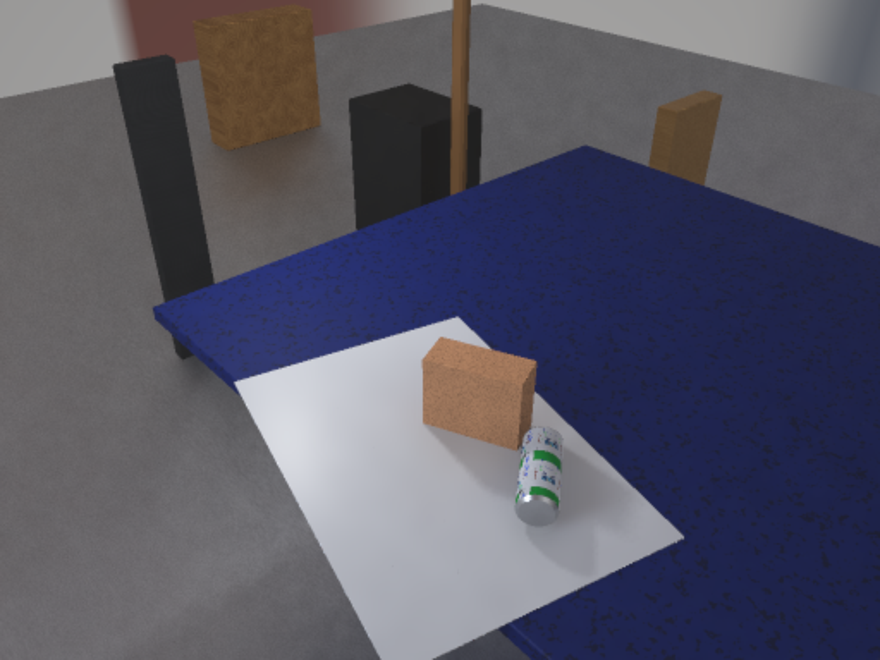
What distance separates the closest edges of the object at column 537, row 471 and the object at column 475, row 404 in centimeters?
0.8
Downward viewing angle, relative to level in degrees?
34
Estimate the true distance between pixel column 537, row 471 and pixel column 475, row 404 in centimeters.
14.0
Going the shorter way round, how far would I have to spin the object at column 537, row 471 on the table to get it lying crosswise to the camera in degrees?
80
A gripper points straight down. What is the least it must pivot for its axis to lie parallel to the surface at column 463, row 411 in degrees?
0
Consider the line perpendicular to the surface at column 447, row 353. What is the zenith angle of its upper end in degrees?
0
